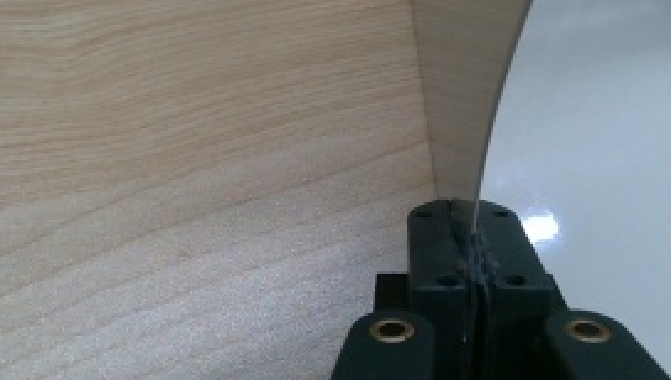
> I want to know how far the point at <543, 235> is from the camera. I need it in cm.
About 11.7 centimeters
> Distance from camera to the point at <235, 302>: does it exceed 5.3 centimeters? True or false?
True
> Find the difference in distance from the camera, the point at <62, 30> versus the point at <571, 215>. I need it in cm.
About 3.3 centimeters
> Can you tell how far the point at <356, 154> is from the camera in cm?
About 13.0 centimeters
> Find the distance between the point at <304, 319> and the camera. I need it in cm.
About 10.7 centimeters
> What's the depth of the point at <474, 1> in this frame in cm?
About 8.5 centimeters
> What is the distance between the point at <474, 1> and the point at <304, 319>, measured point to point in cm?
About 6.7 centimeters
